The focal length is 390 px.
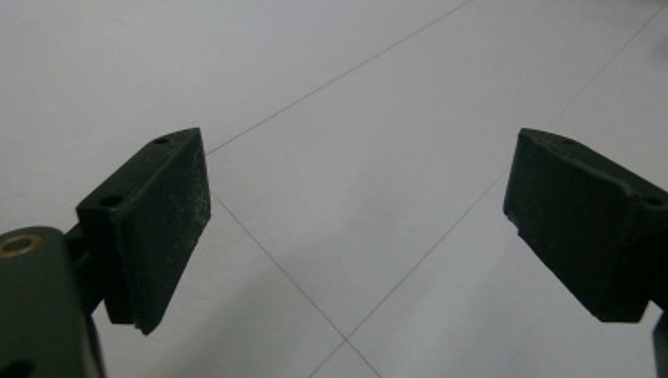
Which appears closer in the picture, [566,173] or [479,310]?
[566,173]

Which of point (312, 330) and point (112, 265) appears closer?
point (112, 265)

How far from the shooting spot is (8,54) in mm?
174

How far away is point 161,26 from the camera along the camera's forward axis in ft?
0.66

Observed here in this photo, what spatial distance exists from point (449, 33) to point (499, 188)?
0.368ft

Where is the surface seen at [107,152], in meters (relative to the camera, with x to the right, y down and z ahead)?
(-0.090, -0.015, 0.153)

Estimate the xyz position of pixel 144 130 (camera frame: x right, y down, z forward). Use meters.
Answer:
(-0.079, -0.025, 0.162)

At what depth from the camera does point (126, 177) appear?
7.6 cm

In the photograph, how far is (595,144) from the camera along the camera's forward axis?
200 millimetres

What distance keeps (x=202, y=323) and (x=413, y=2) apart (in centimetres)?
22.5

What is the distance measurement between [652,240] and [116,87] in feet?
0.64

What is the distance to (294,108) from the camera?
0.18 meters

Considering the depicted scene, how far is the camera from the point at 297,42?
0.685 ft

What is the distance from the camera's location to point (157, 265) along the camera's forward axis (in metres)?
0.08

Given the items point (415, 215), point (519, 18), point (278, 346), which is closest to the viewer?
point (278, 346)

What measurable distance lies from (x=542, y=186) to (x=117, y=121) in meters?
0.16

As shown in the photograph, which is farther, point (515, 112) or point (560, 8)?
point (560, 8)

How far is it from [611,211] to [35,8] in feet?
0.84

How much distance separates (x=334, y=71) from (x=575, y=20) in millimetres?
188

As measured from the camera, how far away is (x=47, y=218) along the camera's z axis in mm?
135

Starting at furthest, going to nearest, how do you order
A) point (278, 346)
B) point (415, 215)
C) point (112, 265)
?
point (415, 215) → point (278, 346) → point (112, 265)

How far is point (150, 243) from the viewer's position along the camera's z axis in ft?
0.24

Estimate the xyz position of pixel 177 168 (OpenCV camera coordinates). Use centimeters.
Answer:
(-3.4, -0.5, 8.5)
